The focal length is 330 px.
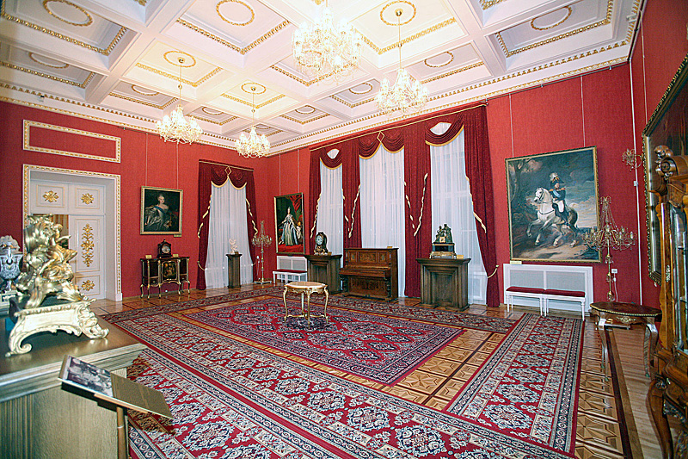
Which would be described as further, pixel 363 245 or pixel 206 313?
pixel 363 245

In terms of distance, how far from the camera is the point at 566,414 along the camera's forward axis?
112 inches

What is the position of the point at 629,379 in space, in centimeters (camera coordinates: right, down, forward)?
(306, 160, 349)

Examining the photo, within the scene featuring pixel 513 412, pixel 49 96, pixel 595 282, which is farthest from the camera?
pixel 49 96

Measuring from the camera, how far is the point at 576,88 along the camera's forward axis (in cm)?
634

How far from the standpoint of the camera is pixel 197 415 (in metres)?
2.99

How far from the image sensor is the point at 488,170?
24.1 feet

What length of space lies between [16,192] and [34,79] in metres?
2.58

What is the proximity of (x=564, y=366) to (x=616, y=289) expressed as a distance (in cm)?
323

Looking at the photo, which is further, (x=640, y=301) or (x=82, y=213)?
(x=82, y=213)

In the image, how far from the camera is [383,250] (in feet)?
27.5

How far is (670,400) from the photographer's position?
6.69 ft

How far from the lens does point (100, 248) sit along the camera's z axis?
888 centimetres

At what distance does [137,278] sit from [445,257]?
8233 mm

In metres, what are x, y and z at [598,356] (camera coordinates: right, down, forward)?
(3.25, 1.61, 4.14)

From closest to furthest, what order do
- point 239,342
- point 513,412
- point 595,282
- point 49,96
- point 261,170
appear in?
point 513,412
point 239,342
point 595,282
point 49,96
point 261,170

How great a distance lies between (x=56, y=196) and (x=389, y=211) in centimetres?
849

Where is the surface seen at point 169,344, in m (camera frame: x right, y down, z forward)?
(-2.68, 1.76, 5.01)

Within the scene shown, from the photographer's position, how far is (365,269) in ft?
27.7

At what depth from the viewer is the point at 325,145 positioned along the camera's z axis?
10398 mm

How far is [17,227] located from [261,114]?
6288 mm

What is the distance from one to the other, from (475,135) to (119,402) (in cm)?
788

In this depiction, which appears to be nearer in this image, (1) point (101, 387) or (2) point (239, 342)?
(1) point (101, 387)
